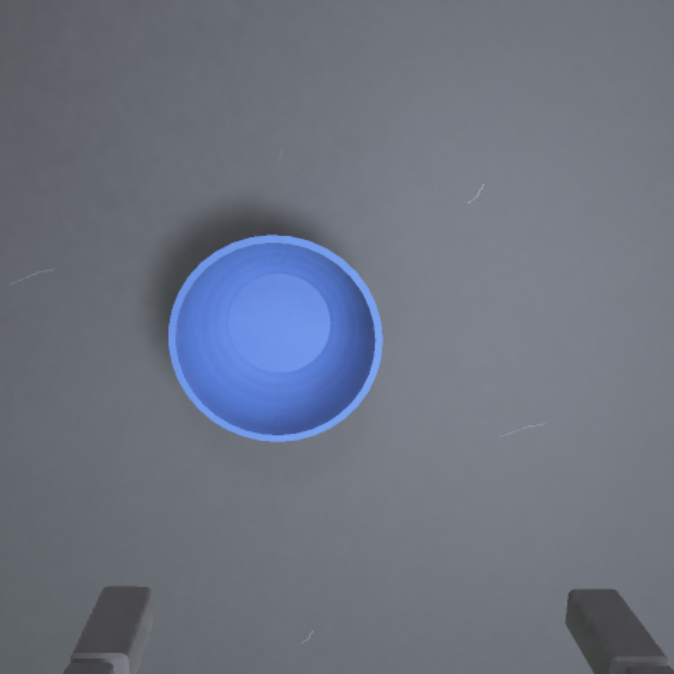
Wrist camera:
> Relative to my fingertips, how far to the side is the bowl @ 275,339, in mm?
21 to the left
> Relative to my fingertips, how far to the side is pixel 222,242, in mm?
45 to the left
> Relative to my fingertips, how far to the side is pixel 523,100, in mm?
84 to the right
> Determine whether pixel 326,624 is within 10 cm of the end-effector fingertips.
Nope
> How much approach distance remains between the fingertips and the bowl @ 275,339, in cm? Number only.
21.3
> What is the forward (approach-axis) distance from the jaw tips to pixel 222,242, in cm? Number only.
21.6
